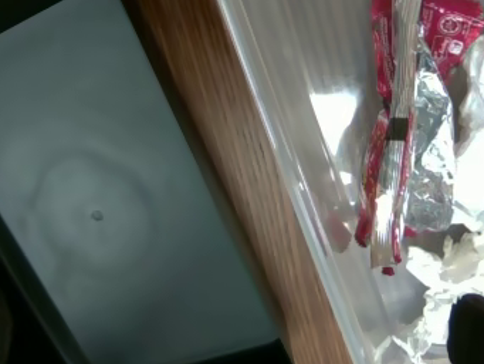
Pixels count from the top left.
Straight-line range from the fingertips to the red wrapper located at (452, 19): 16.7 cm.
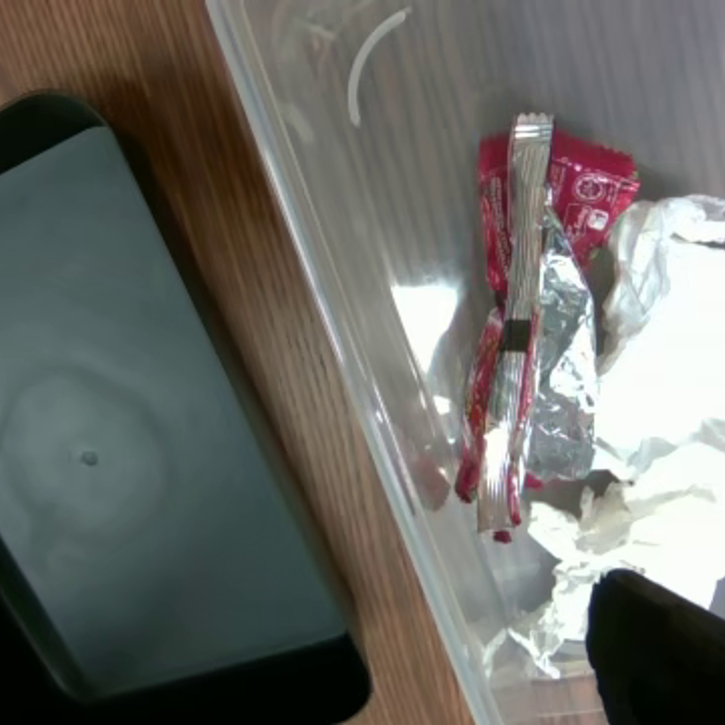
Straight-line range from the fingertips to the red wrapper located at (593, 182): 16.7 cm.
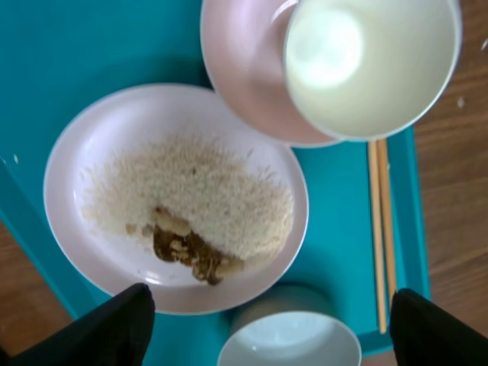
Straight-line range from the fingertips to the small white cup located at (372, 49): 16.7 cm.
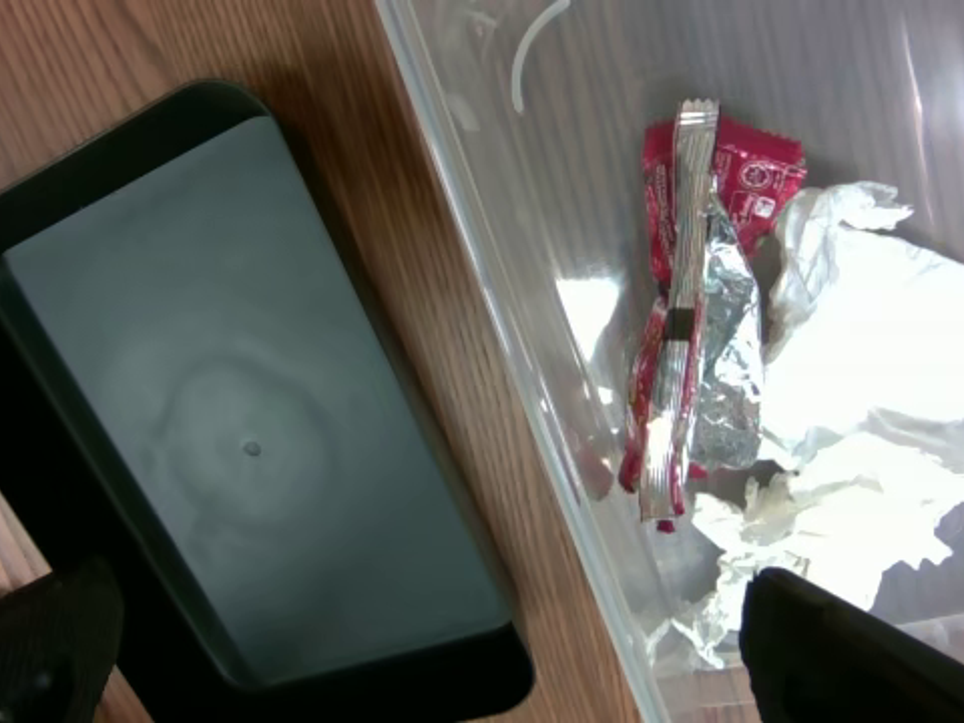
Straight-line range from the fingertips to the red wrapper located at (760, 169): 16.7 cm.
